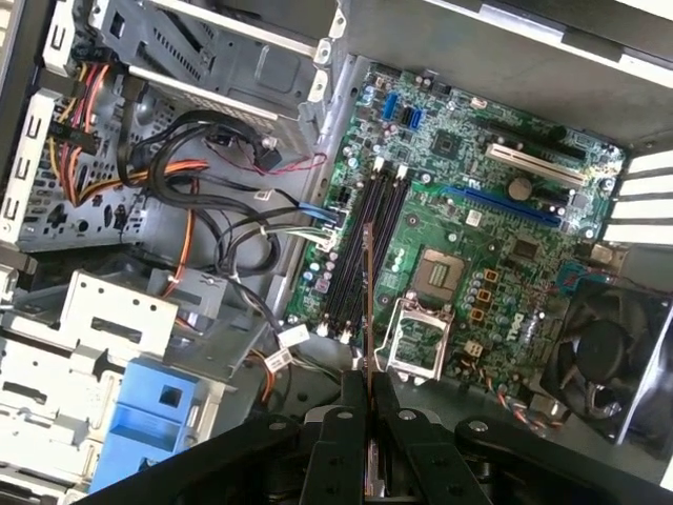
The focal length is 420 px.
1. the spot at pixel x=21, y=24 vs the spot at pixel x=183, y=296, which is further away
The spot at pixel x=183, y=296.
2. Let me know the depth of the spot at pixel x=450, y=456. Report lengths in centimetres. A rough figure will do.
9 cm.
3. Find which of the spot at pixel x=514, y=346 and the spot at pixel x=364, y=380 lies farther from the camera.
The spot at pixel x=514, y=346.
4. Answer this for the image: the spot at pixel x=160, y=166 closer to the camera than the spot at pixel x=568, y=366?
Yes.
